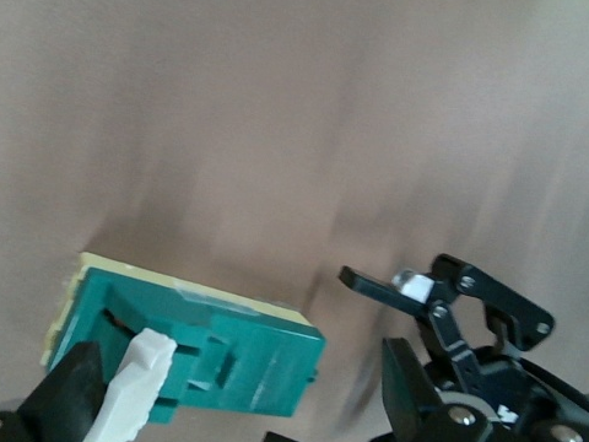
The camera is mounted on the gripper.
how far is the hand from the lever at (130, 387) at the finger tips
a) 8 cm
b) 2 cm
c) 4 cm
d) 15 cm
c) 4 cm
